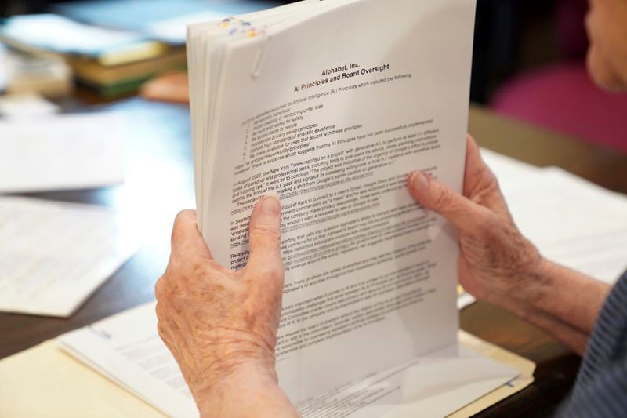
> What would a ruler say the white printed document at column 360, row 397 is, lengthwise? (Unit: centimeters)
29.0 centimeters.
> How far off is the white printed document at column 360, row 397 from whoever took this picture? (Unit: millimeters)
754 millimeters.
